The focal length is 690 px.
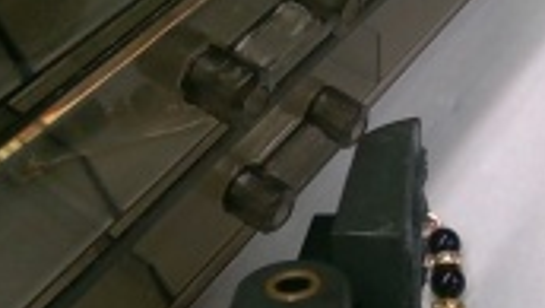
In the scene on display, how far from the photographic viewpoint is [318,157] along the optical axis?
146 mm

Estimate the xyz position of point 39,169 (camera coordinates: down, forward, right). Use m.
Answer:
(0.002, 0.101, -0.030)

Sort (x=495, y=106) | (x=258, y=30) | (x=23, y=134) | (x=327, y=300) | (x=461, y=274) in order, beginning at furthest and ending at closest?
(x=495, y=106) > (x=461, y=274) > (x=258, y=30) > (x=23, y=134) > (x=327, y=300)

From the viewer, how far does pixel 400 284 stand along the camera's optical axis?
0.252ft

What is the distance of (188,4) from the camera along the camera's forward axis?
0.107 m

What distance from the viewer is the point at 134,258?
12.8 centimetres

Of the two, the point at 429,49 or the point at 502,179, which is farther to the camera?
the point at 429,49

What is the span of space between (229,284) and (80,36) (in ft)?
0.235

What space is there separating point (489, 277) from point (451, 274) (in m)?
0.011

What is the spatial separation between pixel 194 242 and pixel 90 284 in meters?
0.026

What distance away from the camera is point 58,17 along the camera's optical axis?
0.091 metres

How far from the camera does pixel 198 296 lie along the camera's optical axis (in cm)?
15.0

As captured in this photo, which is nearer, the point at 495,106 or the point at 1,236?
the point at 1,236

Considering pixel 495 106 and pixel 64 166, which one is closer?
pixel 64 166

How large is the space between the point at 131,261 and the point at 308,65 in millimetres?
50

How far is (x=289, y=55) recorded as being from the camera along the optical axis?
117 mm

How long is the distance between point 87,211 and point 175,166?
0.018 m

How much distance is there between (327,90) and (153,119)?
4.7 centimetres

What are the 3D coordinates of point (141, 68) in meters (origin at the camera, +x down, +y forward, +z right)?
(-0.012, 0.106, -0.018)

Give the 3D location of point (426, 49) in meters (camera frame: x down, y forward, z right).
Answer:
(-0.028, 0.182, 0.041)

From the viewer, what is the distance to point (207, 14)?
0.111m

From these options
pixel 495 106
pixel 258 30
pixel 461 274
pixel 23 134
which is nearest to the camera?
pixel 23 134

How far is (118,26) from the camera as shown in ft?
0.325
